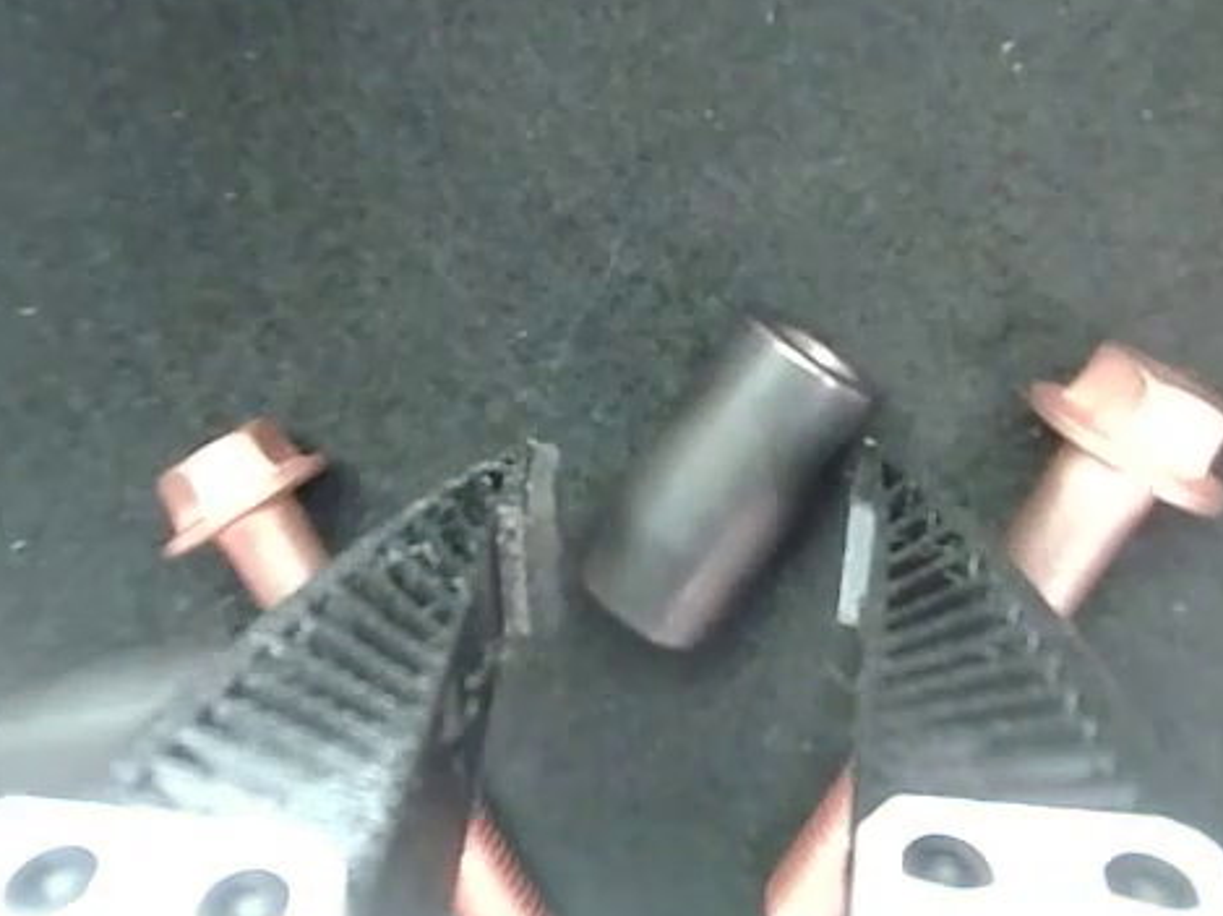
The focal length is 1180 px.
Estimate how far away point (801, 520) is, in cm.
13.2
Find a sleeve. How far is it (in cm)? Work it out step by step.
Location: (718, 468)
Endpoints: (617, 620), (828, 348)
Span in pixels = √((828 - 617)² + (620 - 348)²) = 344 px
True span ≈ 3.7 cm
Depth = focal length × true span / span in pixels = 1180 × 3.7 / 344 = 12.7 cm
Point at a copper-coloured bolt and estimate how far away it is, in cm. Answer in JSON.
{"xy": [1114, 458], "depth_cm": 11.2}
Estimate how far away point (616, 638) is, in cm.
14.2
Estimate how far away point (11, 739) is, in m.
0.164
